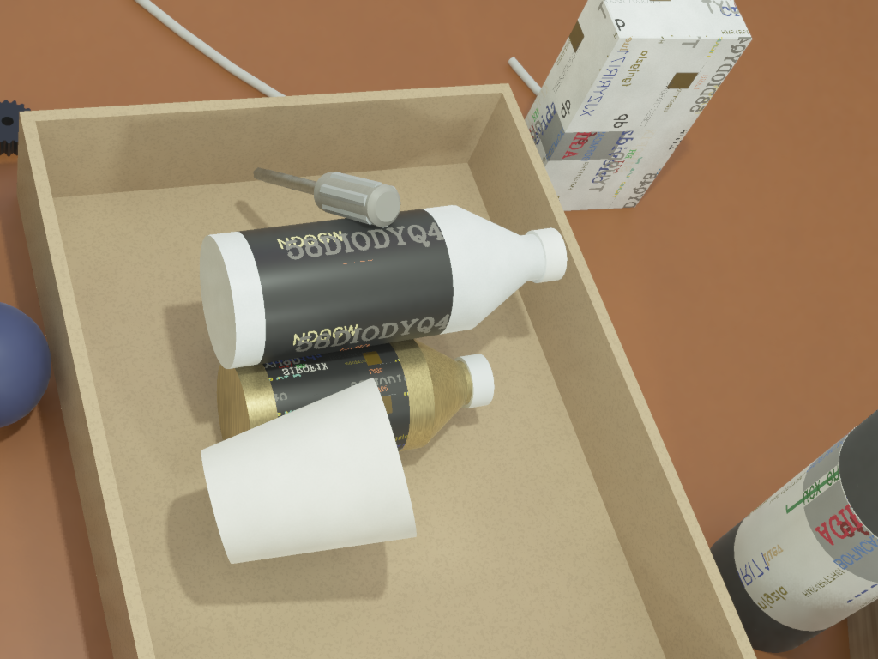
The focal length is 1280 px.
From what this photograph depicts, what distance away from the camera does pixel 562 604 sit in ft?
2.360

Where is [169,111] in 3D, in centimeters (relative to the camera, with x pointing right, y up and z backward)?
(-15.3, 12.3, -72.6)

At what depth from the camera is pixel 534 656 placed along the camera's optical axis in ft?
2.291

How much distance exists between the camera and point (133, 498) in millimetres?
678

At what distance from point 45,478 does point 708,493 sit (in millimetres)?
391

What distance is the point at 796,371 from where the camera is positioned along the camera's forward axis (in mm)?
863

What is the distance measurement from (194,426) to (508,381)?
0.195 metres

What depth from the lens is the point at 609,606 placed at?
0.727 metres

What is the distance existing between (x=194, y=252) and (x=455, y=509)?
219 mm

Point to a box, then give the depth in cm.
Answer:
(629, 93), 77.6 cm

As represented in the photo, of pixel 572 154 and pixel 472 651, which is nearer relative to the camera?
pixel 472 651

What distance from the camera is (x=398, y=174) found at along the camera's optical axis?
0.847 metres

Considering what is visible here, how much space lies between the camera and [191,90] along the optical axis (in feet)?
2.744

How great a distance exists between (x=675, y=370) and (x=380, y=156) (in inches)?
9.29

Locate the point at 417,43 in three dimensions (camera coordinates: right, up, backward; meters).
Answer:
(-0.015, 0.205, -0.919)

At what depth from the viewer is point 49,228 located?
0.664 meters

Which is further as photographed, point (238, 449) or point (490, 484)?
point (490, 484)

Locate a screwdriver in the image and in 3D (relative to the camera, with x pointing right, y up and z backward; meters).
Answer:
(343, 195), at (-0.050, 0.070, -0.670)
